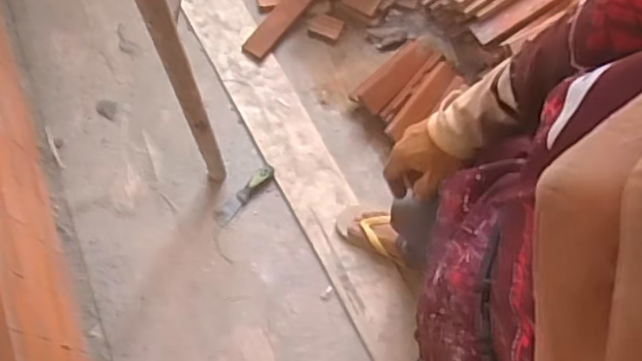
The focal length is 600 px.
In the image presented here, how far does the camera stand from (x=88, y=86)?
1.46 metres

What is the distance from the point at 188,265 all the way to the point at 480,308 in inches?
38.91

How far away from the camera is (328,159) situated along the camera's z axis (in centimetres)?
147.3

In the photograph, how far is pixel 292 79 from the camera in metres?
1.53

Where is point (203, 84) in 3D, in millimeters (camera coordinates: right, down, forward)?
(-294, -237, 1475)

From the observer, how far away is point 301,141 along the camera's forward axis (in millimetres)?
1479

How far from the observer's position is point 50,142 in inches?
55.50

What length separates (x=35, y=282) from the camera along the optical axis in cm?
105.6

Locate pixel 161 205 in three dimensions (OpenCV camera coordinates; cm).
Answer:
(-38.2, 6.0, 139.7)

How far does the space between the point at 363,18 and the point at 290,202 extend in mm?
525

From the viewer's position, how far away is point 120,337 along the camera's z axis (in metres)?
1.27

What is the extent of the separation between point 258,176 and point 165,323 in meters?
0.40

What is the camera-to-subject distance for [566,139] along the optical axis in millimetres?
372

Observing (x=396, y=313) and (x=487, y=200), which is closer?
(x=487, y=200)

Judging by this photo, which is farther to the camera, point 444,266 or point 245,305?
point 245,305

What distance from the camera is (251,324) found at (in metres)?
1.29

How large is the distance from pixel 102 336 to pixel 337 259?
1.816 feet

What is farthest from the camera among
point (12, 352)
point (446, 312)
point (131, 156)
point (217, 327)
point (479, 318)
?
point (131, 156)

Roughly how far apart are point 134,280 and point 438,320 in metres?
0.97

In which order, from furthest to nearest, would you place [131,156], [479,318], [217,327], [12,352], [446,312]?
[131,156]
[217,327]
[12,352]
[446,312]
[479,318]

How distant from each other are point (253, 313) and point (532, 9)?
913 mm

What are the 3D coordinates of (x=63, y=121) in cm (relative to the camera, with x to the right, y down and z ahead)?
(-64.2, -14.9, 143.7)

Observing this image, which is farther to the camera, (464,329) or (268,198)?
(268,198)
